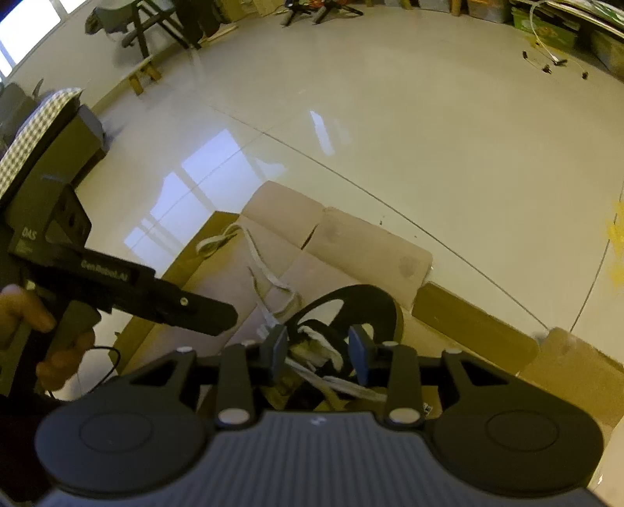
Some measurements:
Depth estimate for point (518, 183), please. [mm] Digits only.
323
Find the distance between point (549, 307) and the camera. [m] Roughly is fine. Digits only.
0.24
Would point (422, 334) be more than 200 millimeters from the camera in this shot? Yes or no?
yes
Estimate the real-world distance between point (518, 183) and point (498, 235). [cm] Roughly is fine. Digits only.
10
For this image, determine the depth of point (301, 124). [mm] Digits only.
519
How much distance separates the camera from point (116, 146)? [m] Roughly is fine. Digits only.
0.90
